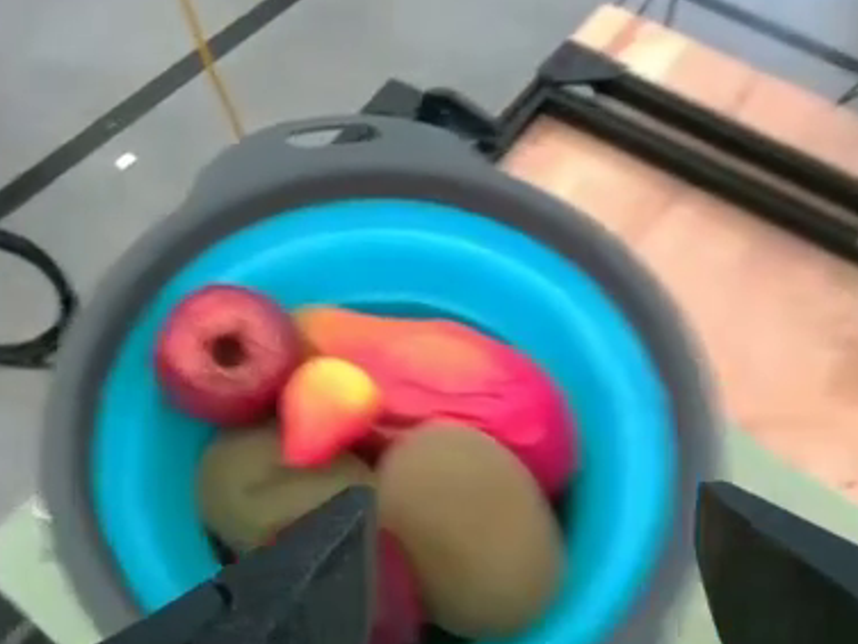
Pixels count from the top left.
Q1. To get the dark red ball at (227, 352) more centred, should the arm rotate the camera a bit left?
A1. Yes.

Q2. If the robot turns its camera a little to the left, does the dark red ball at (227, 352) move toward the middle of the view?
A2. Yes.

